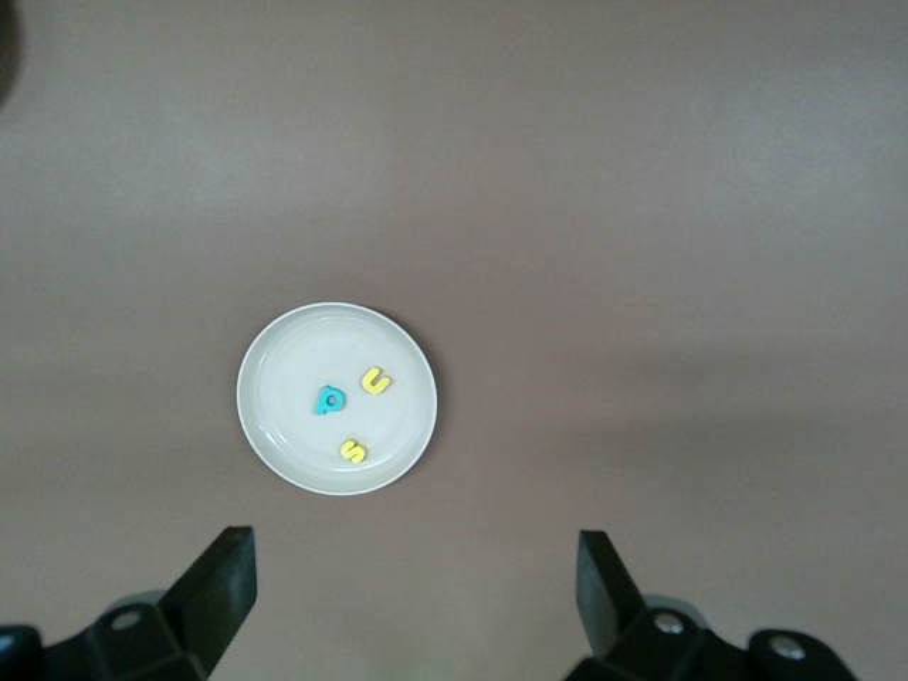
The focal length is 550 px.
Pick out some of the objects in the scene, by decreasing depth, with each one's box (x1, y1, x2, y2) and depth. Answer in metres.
yellow letter: [340, 438, 366, 464]; 0.567 m
blue letter: [315, 386, 346, 416]; 0.558 m
white plate: [237, 302, 437, 495]; 0.558 m
yellow letter: [362, 366, 392, 394]; 0.555 m

